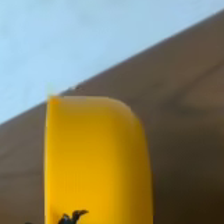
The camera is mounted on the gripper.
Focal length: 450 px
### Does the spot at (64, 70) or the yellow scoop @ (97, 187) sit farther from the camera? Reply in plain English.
The spot at (64, 70) is farther.

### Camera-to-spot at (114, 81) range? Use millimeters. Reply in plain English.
Approximately 590 mm.

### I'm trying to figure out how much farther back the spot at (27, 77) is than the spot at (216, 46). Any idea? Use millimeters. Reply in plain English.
Something like 179 mm.

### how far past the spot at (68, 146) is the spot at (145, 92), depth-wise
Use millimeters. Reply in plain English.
Something like 408 mm.

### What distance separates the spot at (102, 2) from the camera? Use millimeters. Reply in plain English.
Approximately 519 mm.

